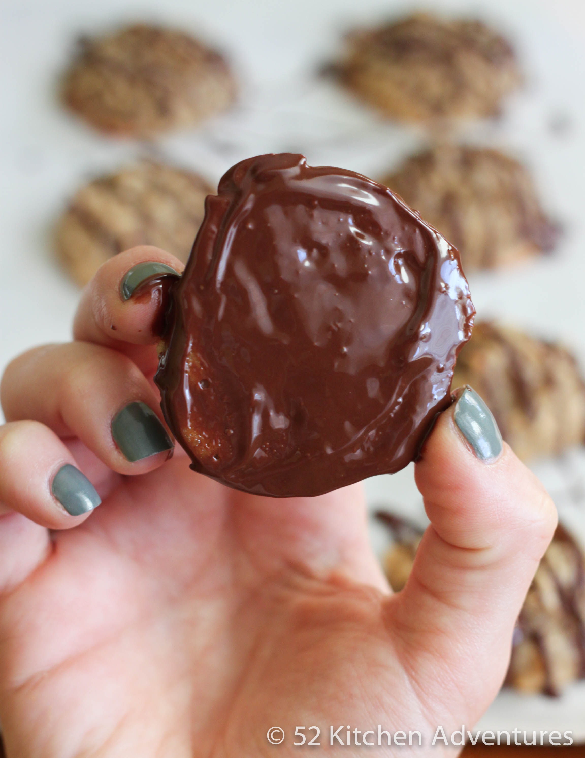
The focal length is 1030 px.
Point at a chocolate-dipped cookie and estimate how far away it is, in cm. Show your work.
Pixel: (310, 330)
Edges: (268, 493), (350, 172)
Span in pixels = √((350 − 268)² + (493 − 172)²) = 331 px
Actual span ≈ 6.2 cm
Depth = focal length × actual span ÷ span in pixels = 1030 × 6.2 ÷ 331 = 19.3 cm
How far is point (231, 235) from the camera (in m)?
0.188
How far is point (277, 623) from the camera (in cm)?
23.9
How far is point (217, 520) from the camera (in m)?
0.252
